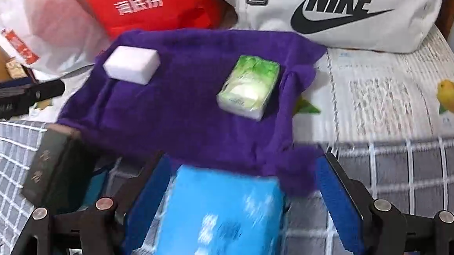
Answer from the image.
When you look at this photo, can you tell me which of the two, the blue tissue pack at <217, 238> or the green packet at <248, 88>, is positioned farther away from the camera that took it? green packet
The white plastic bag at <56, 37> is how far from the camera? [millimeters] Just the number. 347
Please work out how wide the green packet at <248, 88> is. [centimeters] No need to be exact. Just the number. 6
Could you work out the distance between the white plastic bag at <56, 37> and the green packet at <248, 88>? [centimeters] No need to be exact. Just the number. 38
